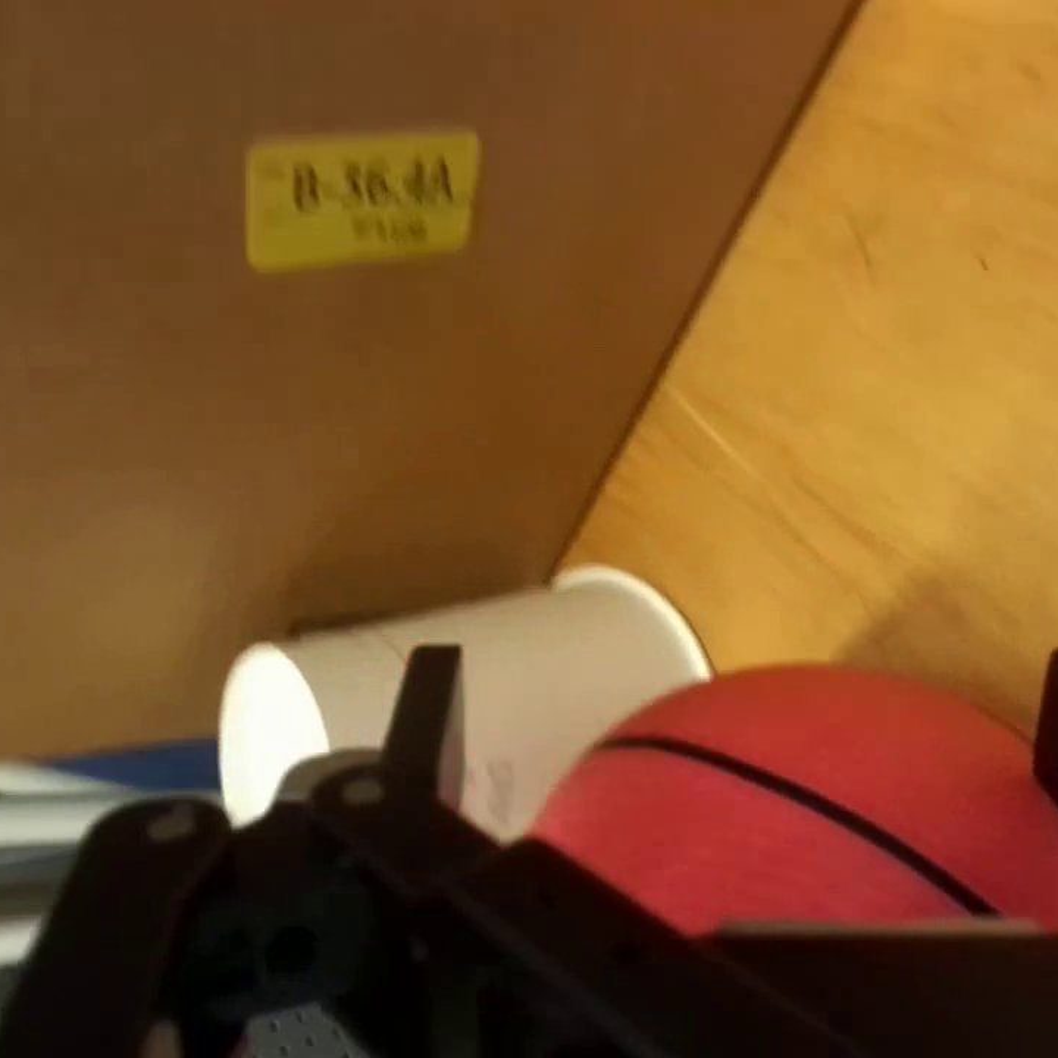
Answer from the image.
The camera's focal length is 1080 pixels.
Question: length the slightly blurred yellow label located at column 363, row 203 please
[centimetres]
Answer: 4.8 cm

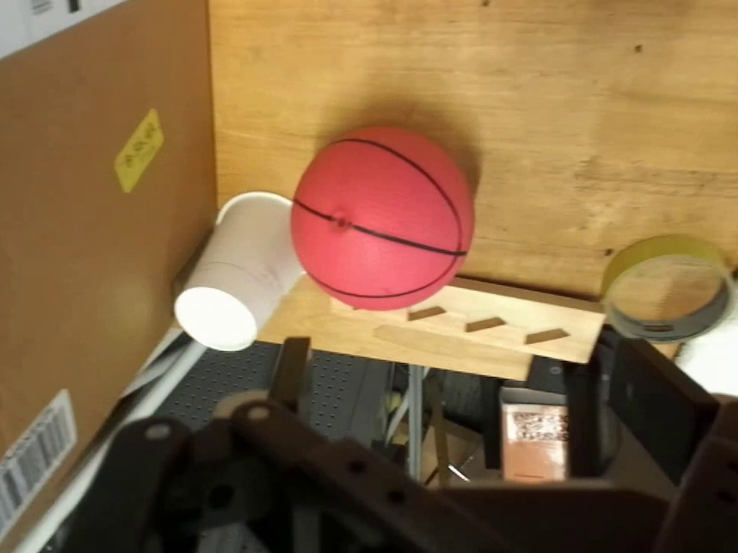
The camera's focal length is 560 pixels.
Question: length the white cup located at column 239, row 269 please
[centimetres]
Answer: 13.1 cm

